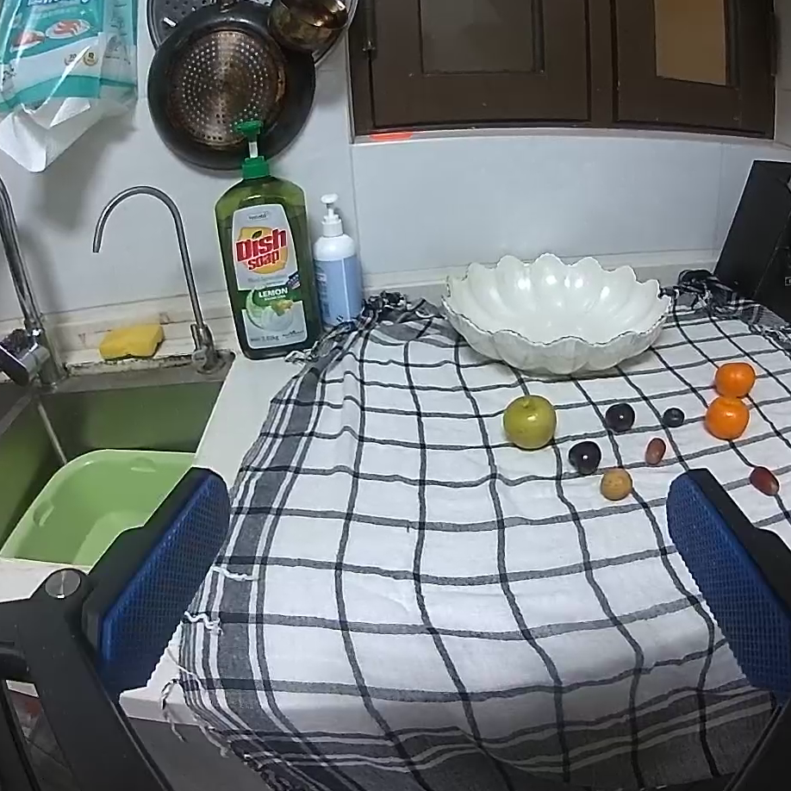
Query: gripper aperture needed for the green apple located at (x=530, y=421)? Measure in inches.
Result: 1.9 inches.
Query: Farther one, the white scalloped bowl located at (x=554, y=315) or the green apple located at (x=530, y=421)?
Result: The white scalloped bowl.
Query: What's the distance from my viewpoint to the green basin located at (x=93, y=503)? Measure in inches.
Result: 24.4 inches.
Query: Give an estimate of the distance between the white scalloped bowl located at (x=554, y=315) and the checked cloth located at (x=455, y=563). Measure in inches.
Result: 17.1 inches.
